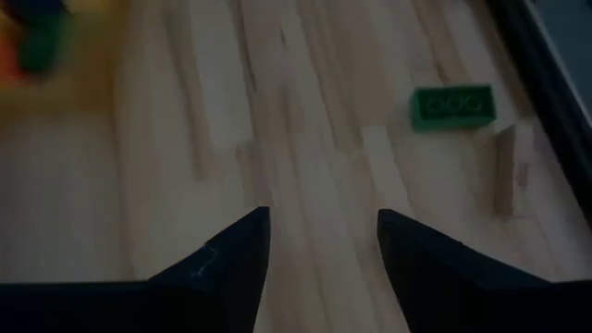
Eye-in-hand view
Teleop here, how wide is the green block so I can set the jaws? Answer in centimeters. 3.6 centimeters
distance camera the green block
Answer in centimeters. 25.9 centimeters
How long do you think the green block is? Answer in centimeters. 6.8 centimeters
